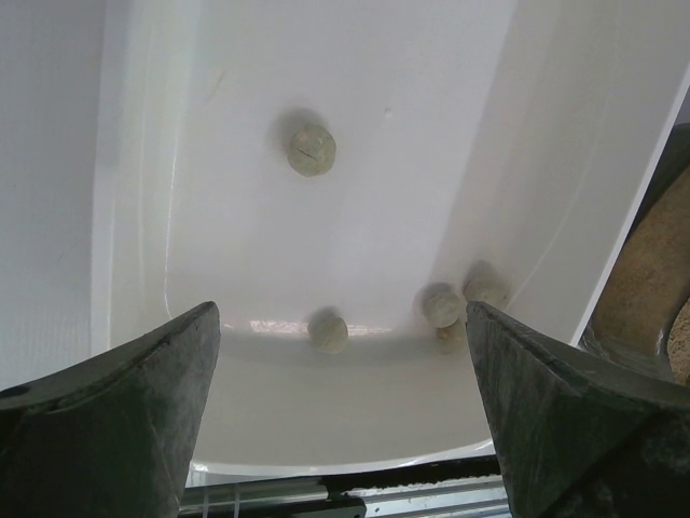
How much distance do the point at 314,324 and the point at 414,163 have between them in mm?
149

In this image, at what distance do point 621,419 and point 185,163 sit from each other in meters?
0.264

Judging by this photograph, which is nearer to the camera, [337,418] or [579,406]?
[579,406]

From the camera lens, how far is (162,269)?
0.281 m

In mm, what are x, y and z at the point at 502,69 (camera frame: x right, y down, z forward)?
(119, -147, 321)

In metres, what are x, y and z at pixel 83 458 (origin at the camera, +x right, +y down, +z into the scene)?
(-0.046, 0.034, 0.072)

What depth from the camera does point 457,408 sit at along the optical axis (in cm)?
34.7

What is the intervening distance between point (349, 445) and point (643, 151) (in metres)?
0.289

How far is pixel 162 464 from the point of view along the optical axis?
0.102 meters

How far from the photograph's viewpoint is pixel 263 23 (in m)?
0.256

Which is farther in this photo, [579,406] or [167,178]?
[167,178]

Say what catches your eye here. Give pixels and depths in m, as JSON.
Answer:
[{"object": "white tub", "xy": [377, 86], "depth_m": 0.293}]

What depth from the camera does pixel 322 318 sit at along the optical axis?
0.340m

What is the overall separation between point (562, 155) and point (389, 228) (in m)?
0.154

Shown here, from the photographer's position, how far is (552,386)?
0.288 ft

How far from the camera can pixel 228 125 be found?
26.8cm

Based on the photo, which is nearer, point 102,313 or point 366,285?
point 102,313

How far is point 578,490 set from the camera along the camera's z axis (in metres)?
0.079
